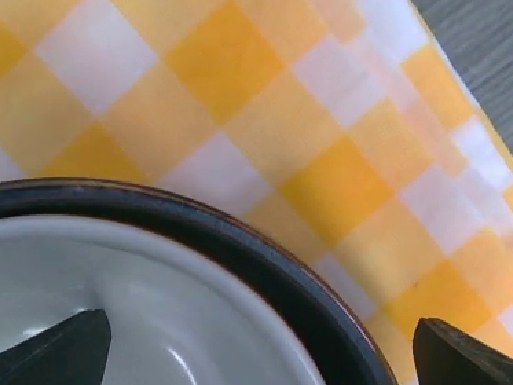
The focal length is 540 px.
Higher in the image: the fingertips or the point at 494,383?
In the image, the fingertips appear higher than the point at 494,383.
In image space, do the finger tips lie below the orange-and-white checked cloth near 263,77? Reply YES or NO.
YES.
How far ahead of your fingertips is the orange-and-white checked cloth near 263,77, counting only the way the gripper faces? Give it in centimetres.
The orange-and-white checked cloth near 263,77 is 6.0 cm ahead.
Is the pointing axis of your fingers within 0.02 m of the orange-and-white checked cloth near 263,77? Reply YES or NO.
NO.
